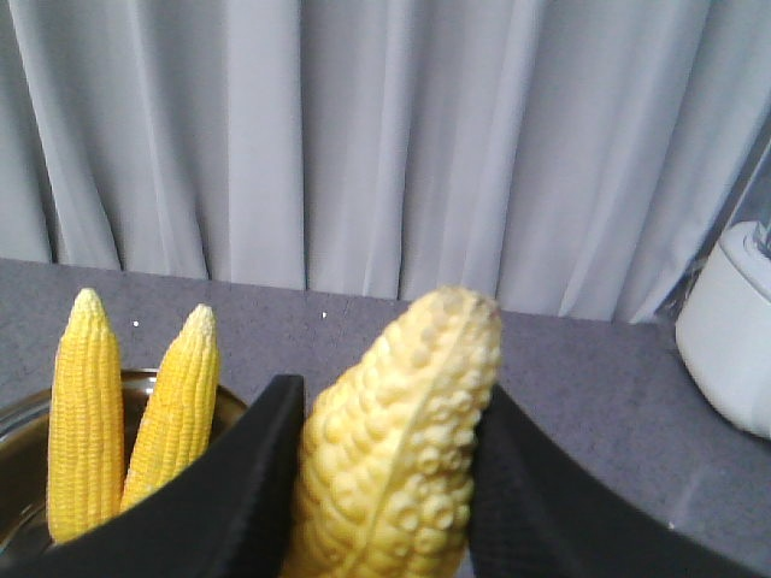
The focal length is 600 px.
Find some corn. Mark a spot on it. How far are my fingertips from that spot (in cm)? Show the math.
Where the fingertips would meet: at (385, 420), depth ≈ 12.0 cm
Corn: at (383, 487), depth ≈ 10.2 cm
Forward = object depth − fingertip depth = 10.2 − 12.0 = -1.8 cm
Right of the fingertips ≈ 0.0 cm
Down from the fingertips ≈ 0.6 cm
Straight-line distance = √(forward² + right² + down²) = √((-1.8)² + 0.0² + 0.6²) = 1.9 cm
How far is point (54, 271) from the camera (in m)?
0.832
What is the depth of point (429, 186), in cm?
72.3
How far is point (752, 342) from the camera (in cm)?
58.6
